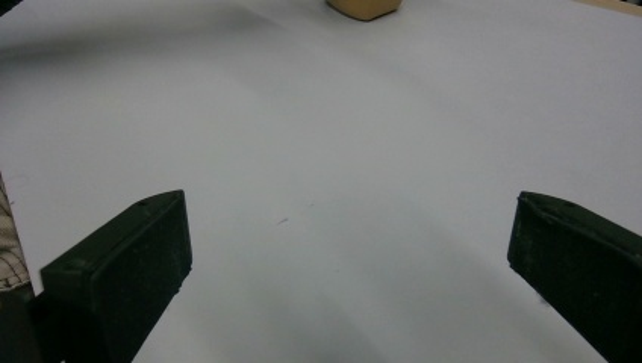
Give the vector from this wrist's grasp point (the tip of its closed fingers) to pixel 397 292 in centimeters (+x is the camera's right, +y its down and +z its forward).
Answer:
(2.8, 4.7, 4.5)

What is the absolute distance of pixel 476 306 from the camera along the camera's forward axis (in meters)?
0.151

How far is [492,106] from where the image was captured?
238mm

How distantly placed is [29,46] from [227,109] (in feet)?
0.798

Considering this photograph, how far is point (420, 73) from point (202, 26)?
0.739 feet

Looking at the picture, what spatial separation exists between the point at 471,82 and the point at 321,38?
0.141m

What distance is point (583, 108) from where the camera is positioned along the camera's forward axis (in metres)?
0.233

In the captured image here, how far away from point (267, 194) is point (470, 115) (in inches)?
6.01

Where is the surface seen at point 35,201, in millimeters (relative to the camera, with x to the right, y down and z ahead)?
(-176, 13, 201)

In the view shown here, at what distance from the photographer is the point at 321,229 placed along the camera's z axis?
181 mm

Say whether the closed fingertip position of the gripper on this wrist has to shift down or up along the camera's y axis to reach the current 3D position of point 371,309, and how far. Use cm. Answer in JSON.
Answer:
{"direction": "down", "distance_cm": 5.3}

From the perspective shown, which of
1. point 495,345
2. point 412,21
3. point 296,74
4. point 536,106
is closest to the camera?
point 495,345

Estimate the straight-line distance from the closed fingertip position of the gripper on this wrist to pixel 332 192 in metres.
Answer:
0.084

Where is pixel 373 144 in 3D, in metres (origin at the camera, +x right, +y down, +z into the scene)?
(0.035, -0.024, 0.219)

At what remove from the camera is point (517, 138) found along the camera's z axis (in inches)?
8.56

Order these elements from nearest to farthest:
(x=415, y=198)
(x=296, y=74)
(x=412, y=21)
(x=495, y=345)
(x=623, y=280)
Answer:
1. (x=623, y=280)
2. (x=495, y=345)
3. (x=415, y=198)
4. (x=296, y=74)
5. (x=412, y=21)

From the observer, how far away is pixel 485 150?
212mm

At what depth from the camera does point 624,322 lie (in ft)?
0.204

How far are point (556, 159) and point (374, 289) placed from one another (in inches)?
5.73

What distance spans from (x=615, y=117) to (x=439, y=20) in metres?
0.173

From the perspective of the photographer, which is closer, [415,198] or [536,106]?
[415,198]

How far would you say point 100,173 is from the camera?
214 millimetres

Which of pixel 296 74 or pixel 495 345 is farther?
pixel 296 74

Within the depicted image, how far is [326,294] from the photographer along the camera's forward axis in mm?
158

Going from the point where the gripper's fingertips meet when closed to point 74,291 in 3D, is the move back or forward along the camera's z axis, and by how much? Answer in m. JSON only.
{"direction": "back", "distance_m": 0.058}

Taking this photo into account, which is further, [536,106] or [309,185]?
[536,106]

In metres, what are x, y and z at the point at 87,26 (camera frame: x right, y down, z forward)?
(-0.248, -0.164, 0.346)
